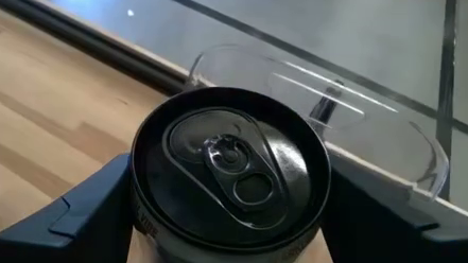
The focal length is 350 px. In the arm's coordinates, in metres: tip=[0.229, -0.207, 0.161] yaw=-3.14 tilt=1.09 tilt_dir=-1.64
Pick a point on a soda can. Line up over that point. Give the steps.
Soda can: pixel (229, 172)
Where the gripper would land: (227, 167)
Gap right in the picture ≈ -0.005 m
Gap up in the picture ≈ -0.015 m
Picture right, in the arm's axes = (cos(yaw), sin(yaw)) = (cos(-3.14), sin(-3.14)) = (-1.000, -0.002)
Picture up, in the arm's axes = (-sin(yaw), cos(yaw)) = (0.002, -1.000)
Move = gap right × picture right + gap up × picture up = -0.005 × (-1.000, -0.002) + (-0.015) × (0.002, -1.000) = (0.005, 0.015) m
Goal = tip + move = (0.229, -0.207) + (0.005, 0.015) = (0.234, -0.192) m
Distance to move = √(0.005² + 0.015²) = 0.016 m
Already lined up (within 0.02 m)? 0.016 < 0.02, so yes
